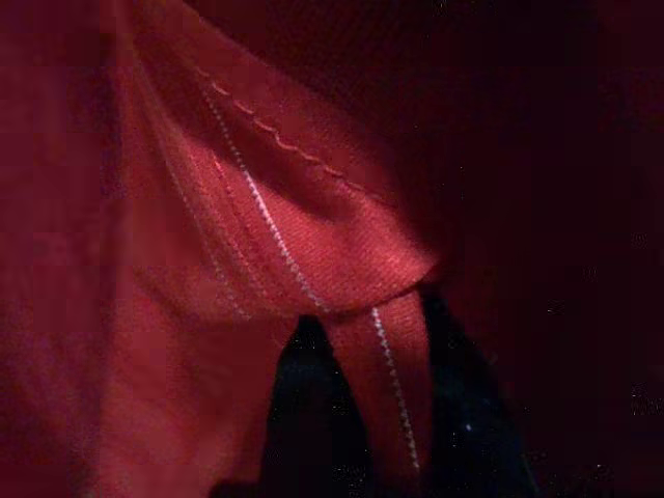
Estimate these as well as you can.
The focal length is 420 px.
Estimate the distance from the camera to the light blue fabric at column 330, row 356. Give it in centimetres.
no light blue fabric visible
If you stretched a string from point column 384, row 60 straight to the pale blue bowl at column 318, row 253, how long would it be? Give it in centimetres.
not in frame
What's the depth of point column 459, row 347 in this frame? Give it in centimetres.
6.0 centimeters
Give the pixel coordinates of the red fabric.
column 342, row 258
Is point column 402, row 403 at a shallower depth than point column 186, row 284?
yes
